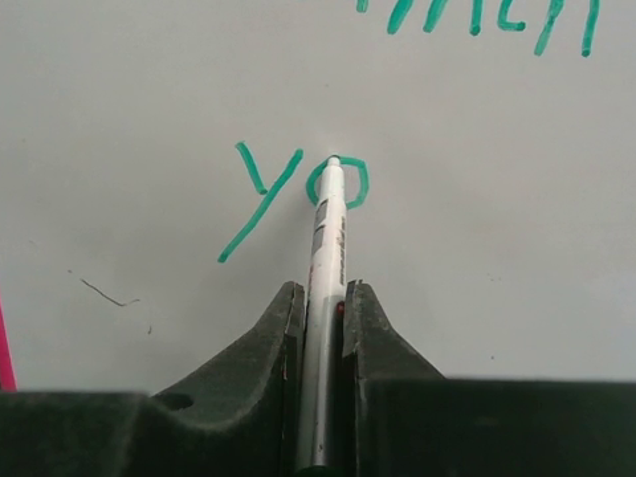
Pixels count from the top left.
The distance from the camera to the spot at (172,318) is 24 cm.
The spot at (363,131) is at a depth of 20 cm.
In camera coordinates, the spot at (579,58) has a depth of 20 cm.
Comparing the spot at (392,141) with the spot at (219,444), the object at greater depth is the spot at (392,141).
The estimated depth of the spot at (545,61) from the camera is 20 cm.
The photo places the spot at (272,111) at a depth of 20 cm.
